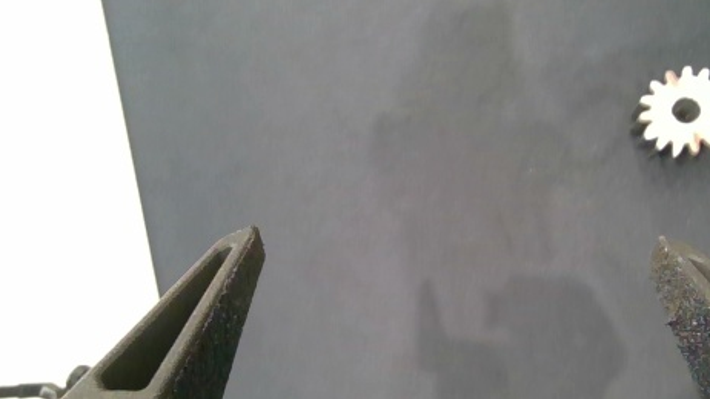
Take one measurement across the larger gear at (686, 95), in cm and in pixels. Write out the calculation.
True size ~ 4.6 cm
Edges: (686, 66), (686, 146)
Apparent size = 146 - 66 = 80 px
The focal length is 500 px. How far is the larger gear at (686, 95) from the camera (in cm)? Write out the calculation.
Depth = focal length * true size / apparent size = 500 * 4.6 / 80 = 28.8 cm
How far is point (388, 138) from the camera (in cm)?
35.7
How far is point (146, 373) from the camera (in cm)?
8.6
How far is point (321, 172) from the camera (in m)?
0.368
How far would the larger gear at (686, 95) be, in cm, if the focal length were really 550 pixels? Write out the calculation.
Depth = focal length * true size / apparent size = 550 * 4.6 / 80 = 31.6 cm
